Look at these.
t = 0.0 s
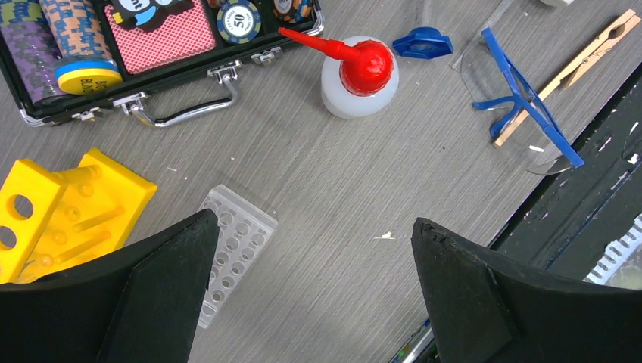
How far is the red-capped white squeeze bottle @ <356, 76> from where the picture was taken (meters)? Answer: From the lens, the red-capped white squeeze bottle @ <356, 76> is about 0.201 metres away.
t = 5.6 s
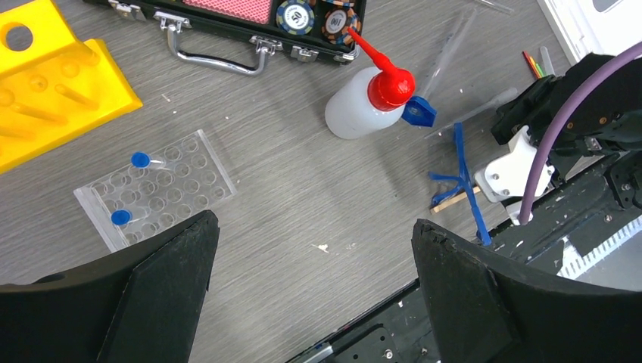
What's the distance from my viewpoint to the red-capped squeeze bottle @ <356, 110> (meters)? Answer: The estimated depth of the red-capped squeeze bottle @ <356, 110> from the camera is 0.300 metres.
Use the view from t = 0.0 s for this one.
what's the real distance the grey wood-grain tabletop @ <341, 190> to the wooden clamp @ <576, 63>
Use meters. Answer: The Euclidean distance from the grey wood-grain tabletop @ <341, 190> to the wooden clamp @ <576, 63> measures 0.268 metres.
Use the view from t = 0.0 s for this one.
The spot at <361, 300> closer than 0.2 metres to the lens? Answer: No
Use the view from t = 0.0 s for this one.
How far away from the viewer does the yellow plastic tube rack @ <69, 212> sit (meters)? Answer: The distance from the camera to the yellow plastic tube rack @ <69, 212> is 0.345 metres.
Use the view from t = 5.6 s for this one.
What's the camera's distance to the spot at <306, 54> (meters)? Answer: The spot at <306, 54> has a depth from the camera of 0.352 metres.
